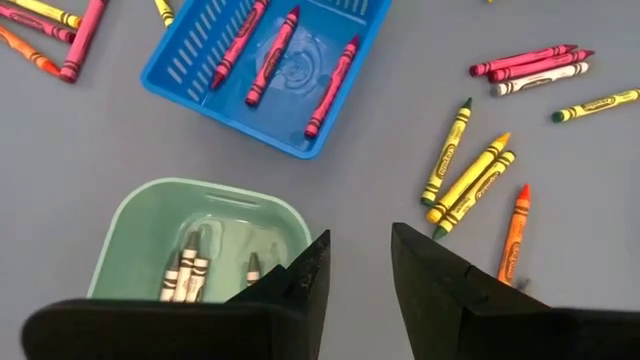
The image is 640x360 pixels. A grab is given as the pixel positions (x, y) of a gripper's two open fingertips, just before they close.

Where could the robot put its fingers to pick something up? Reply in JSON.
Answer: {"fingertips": [[493, 220], [533, 236]]}

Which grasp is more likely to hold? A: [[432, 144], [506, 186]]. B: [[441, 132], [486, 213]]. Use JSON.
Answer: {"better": "A", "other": "slips"}

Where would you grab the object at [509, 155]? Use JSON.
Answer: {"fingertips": [[424, 148], [502, 196]]}

